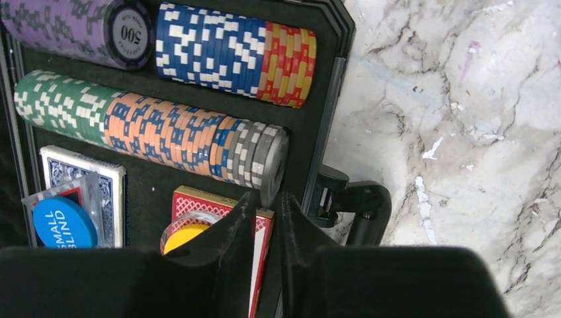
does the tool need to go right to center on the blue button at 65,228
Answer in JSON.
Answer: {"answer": false}
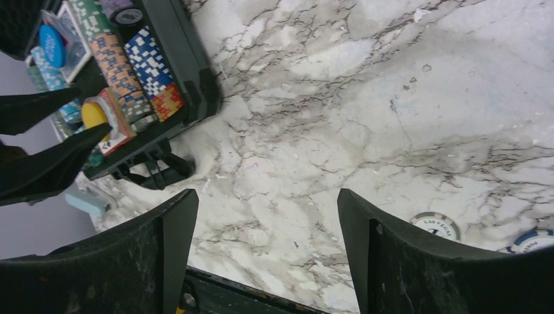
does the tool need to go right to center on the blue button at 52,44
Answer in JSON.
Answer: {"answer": false}
